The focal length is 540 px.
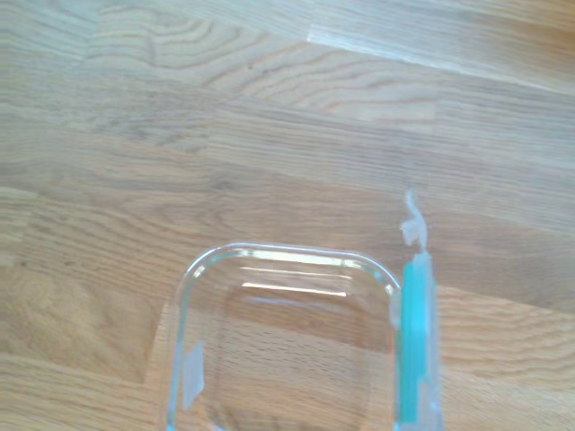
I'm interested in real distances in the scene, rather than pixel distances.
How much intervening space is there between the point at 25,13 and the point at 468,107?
0.324m

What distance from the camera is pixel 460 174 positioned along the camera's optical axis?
1.202 feet

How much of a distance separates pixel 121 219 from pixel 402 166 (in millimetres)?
191

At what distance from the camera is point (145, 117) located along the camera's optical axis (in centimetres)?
37.3

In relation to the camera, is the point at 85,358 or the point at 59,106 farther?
the point at 59,106

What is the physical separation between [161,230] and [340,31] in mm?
190

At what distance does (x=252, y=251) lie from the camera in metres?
0.351

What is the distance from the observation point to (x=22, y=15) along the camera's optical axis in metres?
0.392

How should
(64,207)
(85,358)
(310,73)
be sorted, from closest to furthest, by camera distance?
1. (85,358)
2. (64,207)
3. (310,73)

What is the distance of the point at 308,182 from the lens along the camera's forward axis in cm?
36.3

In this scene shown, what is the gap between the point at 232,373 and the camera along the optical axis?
1.095ft

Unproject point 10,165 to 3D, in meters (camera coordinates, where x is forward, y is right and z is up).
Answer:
(0.364, -0.191, 0.036)

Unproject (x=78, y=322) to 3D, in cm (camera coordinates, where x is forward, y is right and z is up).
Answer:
(34.0, -13.6, -6.5)

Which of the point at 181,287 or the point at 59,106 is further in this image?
the point at 59,106

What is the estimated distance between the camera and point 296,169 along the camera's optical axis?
0.365m

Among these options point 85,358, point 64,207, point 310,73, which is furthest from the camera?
point 310,73

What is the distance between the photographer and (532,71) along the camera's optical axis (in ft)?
1.262

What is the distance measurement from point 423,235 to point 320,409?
12.9 cm

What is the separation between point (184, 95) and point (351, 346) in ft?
0.671

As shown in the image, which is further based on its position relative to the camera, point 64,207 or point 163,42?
point 163,42

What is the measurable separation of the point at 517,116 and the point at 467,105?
3.5 centimetres

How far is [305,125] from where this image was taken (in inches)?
14.69

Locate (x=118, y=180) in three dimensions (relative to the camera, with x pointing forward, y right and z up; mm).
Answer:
(362, -119, 26)
